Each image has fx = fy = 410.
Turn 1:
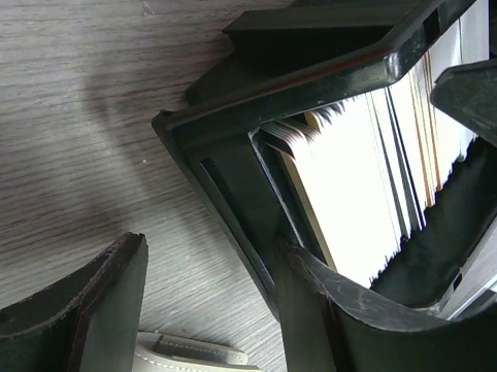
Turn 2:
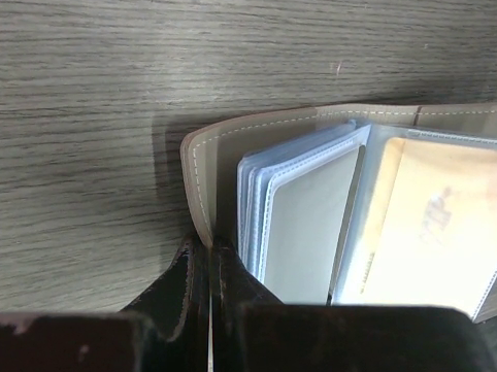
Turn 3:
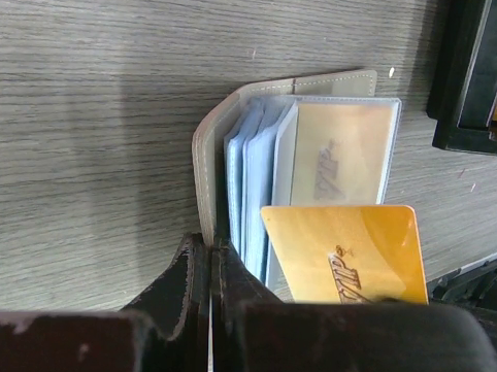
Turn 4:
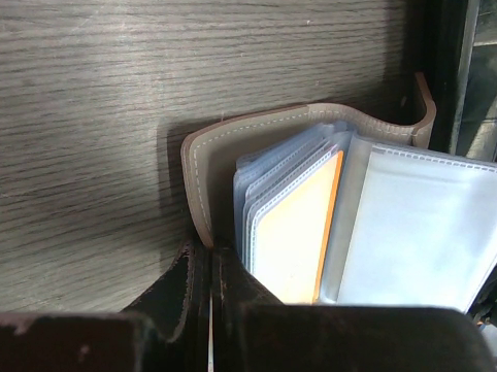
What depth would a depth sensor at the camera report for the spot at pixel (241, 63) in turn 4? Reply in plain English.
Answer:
That's 12.9 centimeters.
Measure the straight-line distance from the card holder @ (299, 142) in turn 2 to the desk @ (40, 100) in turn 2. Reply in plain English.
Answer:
That's roughly 8.1 centimeters.
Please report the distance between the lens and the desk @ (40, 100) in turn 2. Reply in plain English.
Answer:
Estimated at 10.5 centimeters.
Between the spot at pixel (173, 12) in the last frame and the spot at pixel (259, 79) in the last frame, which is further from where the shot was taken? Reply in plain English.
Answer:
I think the spot at pixel (259, 79) in the last frame.
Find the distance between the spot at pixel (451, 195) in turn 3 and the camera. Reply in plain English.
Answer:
Somewhere near 35.6 centimeters.
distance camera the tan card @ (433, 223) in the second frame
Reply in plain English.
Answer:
Looks like 16.6 centimeters.
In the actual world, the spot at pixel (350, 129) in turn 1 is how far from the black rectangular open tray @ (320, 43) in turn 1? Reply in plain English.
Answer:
Looks like 2.9 centimeters.
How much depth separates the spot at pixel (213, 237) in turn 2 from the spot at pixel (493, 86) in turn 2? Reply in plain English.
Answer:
The spot at pixel (493, 86) in turn 2 is 6.3 centimeters farther back.
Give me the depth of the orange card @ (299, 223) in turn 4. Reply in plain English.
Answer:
Looks like 14.3 centimeters.
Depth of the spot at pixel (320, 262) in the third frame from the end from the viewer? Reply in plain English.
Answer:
Its depth is about 16.3 centimeters.
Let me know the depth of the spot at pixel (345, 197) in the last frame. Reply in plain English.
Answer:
Roughly 15.9 centimeters.
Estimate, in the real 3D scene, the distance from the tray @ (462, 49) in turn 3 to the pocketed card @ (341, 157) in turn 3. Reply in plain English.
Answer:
About 10.1 centimeters, straight-line.
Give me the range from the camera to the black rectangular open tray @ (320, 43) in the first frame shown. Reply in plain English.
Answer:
Maybe 12.6 centimeters.
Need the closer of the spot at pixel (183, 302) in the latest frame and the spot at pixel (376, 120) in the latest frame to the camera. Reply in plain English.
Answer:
Looks like the spot at pixel (183, 302) in the latest frame.
